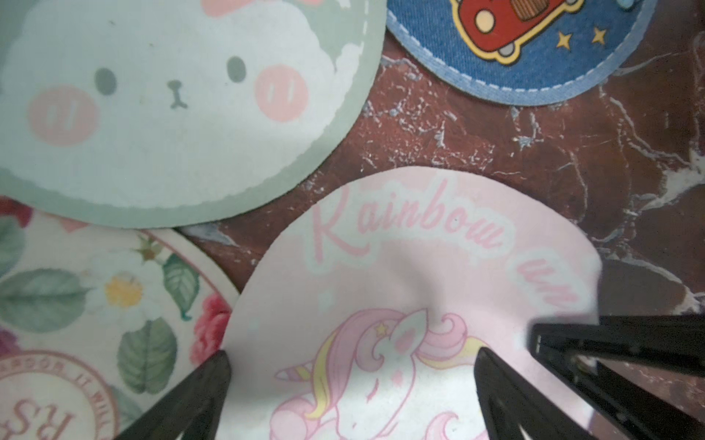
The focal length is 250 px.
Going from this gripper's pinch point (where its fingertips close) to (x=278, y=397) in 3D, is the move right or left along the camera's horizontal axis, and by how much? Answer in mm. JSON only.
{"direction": "left", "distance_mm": 30}

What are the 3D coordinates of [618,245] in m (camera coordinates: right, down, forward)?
(0.144, 0.014, 0.132)

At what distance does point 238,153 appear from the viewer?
0.322 feet

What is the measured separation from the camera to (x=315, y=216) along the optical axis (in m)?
0.102

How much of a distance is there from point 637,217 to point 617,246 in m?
0.020

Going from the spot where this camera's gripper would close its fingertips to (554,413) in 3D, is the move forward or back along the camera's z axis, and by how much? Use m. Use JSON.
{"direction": "back", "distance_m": 0.032}

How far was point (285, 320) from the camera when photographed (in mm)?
100

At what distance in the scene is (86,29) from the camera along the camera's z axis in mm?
89

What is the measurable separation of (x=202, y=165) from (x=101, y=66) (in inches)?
1.87

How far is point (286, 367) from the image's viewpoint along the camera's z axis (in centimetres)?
10.0

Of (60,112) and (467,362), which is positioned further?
(467,362)

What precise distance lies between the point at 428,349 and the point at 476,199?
6.8 cm

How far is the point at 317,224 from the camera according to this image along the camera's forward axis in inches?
4.01

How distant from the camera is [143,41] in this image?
9.2 cm

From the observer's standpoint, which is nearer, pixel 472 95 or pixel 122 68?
pixel 122 68

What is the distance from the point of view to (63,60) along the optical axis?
88 millimetres

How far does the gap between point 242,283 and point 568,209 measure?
16.1cm

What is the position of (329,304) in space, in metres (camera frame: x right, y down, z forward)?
(-0.009, 0.034, 0.103)

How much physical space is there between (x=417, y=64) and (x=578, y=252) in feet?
0.381

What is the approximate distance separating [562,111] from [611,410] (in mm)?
124

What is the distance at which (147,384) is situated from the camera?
95 mm

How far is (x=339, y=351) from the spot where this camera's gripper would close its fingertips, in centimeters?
1.1

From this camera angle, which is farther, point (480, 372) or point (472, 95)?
point (472, 95)

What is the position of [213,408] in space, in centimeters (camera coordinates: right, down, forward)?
(-4.7, 6.1, 8.4)

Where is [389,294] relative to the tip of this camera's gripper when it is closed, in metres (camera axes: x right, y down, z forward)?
(0.017, -0.019, 0.013)
